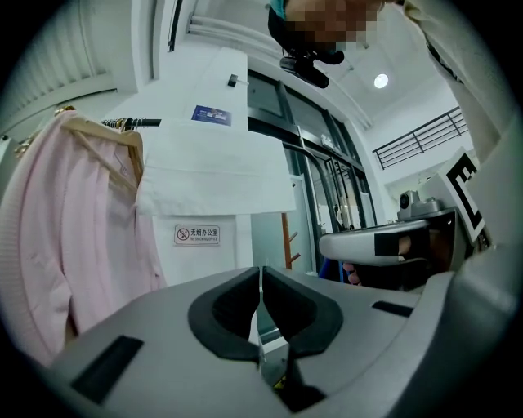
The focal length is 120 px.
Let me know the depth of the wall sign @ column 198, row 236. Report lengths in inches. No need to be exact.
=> 24 inches
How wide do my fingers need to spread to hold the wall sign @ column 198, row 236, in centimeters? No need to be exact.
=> 11 centimeters
